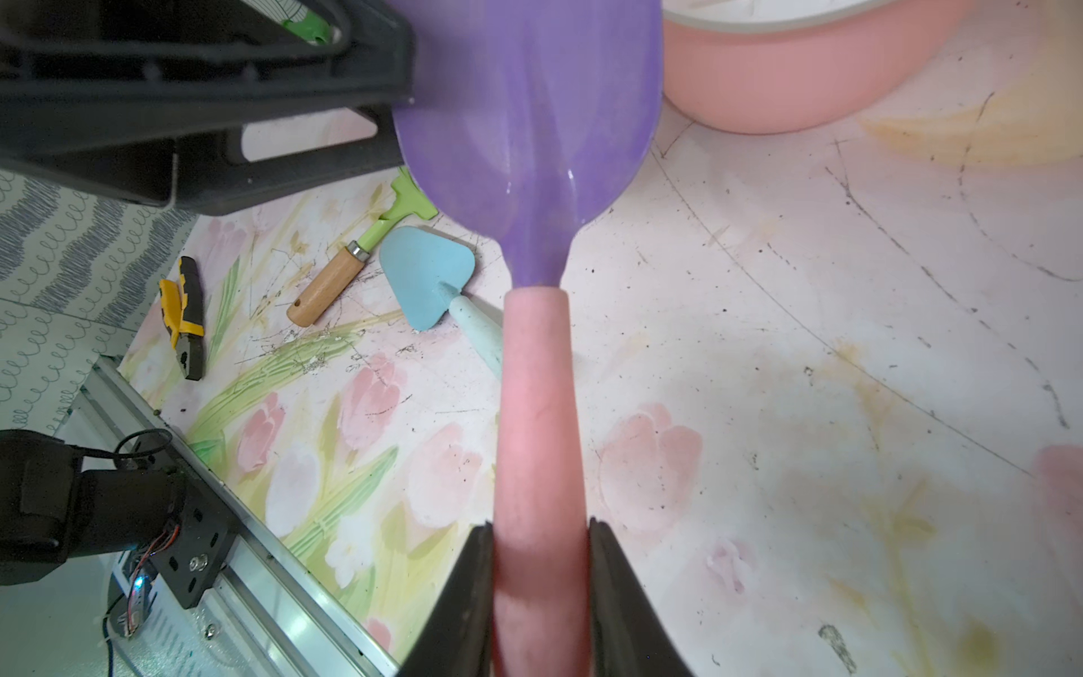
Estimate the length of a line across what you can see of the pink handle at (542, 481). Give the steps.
Real size ≈ 1.8 cm
Endpoints: (496, 482), (583, 481)
Apparent size = √((583 − 496)² + (482 − 481)²) = 87 px
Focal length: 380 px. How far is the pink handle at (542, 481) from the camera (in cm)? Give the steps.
Distance = focal length × real size / apparent size = 380 × 1.8 / 87 = 7.9 cm
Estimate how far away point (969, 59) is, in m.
0.211
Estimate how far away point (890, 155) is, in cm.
21.3
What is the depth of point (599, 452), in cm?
22.8
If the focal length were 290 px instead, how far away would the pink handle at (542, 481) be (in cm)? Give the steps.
Distance = focal length × real size / apparent size = 290 × 1.8 / 87 = 6.0 cm
